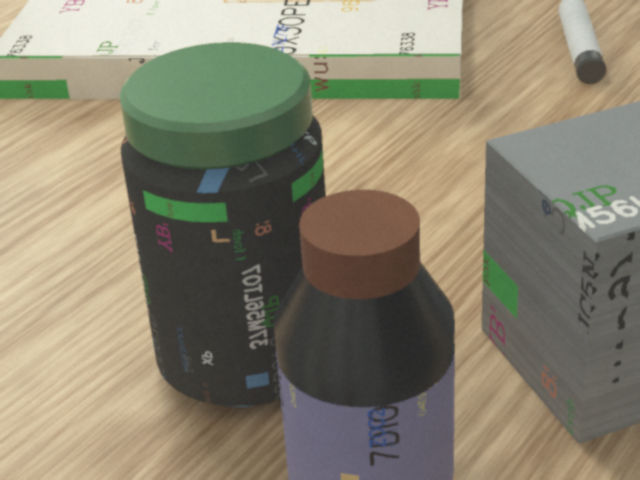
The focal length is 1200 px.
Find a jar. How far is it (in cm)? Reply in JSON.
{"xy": [219, 208], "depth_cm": 34.3}
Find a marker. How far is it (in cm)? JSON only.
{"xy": [582, 41], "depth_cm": 57.4}
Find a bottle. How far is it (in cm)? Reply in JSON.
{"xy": [365, 347], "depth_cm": 29.6}
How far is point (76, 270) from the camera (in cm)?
46.3
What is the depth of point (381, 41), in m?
0.565
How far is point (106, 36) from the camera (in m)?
0.588
